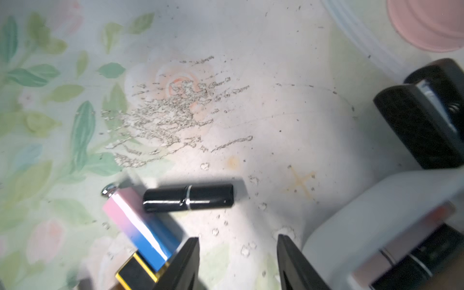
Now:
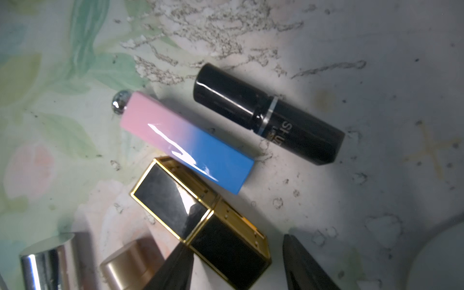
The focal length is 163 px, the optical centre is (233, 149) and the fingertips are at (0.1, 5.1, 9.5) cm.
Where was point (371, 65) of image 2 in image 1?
[255, 137]
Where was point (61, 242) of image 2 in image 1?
[70, 288]
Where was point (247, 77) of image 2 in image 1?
[184, 155]
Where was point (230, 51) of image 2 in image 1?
[172, 141]
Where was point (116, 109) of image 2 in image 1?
[103, 194]
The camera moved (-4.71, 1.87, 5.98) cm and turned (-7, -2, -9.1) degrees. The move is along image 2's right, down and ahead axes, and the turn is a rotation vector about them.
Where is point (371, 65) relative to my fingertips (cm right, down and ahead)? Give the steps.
Match in image 1: (255, 137)
Lens distortion: small
Without the rotation = (255, 137) rotated by (7, 2, 9.1) degrees = (264, 121)
Shift in x = 264 − 371 = -107 px
Pixels from centre = 264 − 233 = 31 px
Depth = (focal length × move right − pixels from centre × move ahead) ÷ shift = (163 × (-4.71) − 31 × 5.98) ÷ (-107) = (-767.73 − 185.38) ÷ (-107) = -953.11 ÷ (-107) = 8.9 cm
Right of the camera ≈ 7.5 cm
Down from the camera ≈ -4.3 cm
Offset = (right, down, depth) − fingertips = (7.5, -4.3, 8.9) − (0.1, 5.1, 9.5) = (7.4, -9.4, -0.6) cm
Between the fingers? no
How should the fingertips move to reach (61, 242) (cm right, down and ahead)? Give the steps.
Match in image 1: (70, 288)
Lens distortion: small
Without the rotation = (70, 288) rotated by (7, 2, 9.1) degrees = (77, 230)
Shift in x = 77 − 61 = 16 px
Pixels from centre = 77 − 233 = -156 px
Depth = (focal length × move right − pixels from centre × move ahead) ÷ shift = (163 × (-4.71) − (-156) × 5.98) ÷ 16 = (-767.73 − (-932.88)) ÷ 16 = 165.15 ÷ 16 = 10.3 cm
Right of the camera ≈ -10.9 cm
Down from the camera ≈ 5.5 cm
Offset = (right, down, depth) − fingertips = (-10.9, 5.5, 10.3) − (0.1, 5.1, 9.5) = (-11.0, 0.4, 0.8) cm
Between the fingers? no
